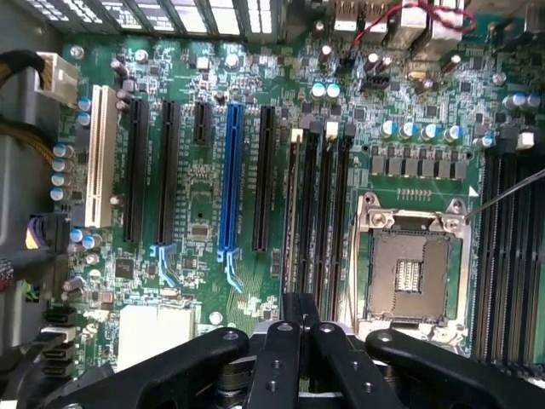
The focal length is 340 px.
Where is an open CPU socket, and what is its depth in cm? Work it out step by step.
Pixel: (410, 270)
Endpoints: (408, 328), (417, 211)
Apparent size = sqrt((417 - 408)**2 + (328 - 211)**2) = 117 px
Actual size ~ 7.4 cm
Depth = focal length * actual size / apparent size = 340 * 7.4 / 117 = 21.5 cm
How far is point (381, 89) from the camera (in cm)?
21.0
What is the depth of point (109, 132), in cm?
20.6
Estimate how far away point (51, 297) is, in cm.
20.3
